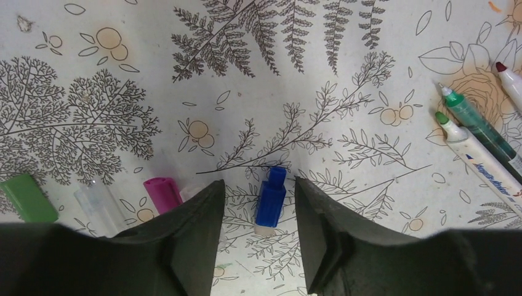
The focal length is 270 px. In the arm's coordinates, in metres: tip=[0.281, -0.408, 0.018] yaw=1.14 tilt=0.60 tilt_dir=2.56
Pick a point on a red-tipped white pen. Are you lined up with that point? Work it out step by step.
Red-tipped white pen: at (508, 76)
Where the gripper would land if lowered vertically: (257, 182)
Error right in the picture: about 0.132 m
Error up in the picture: about 0.058 m
Picture right, in the arm's axes = (cos(yaw), sin(yaw)) = (cos(1.14), sin(1.14)) = (0.418, 0.909)
Picture up, in the arm's axes = (-sin(yaw), cos(yaw)) = (-0.909, 0.418)
Move = error right * picture right + error up * picture up = 0.132 * (0.418, 0.909) + 0.058 * (-0.909, 0.418) = (0.002, 0.144) m
Target = tip + move = (0.281, -0.408) + (0.002, 0.144) = (0.283, -0.264) m
Distance to move = sqrt(0.002^2 + 0.144^2) = 0.144 m
Lined up (within 0.02 m)? 0.144 >= 0.02, so no
